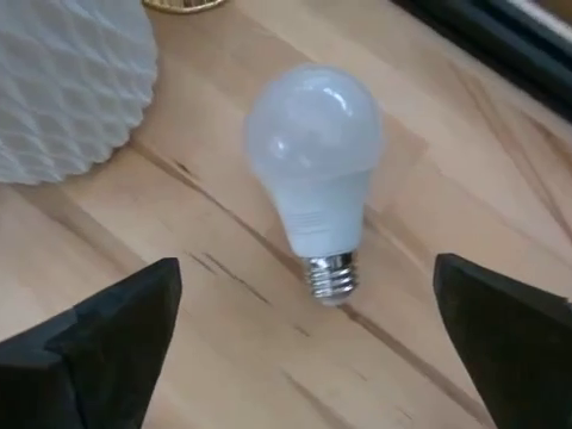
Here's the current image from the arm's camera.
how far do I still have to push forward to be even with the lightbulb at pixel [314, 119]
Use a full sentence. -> Ignoring sideways offset, the lightbulb at pixel [314, 119] is ahead of the fingertips along the approach axis by 5.6 centimeters.
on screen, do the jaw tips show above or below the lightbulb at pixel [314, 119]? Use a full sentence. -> The jaw tips appear below the lightbulb at pixel [314, 119] in the photo.
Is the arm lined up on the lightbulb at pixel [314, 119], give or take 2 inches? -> Yes
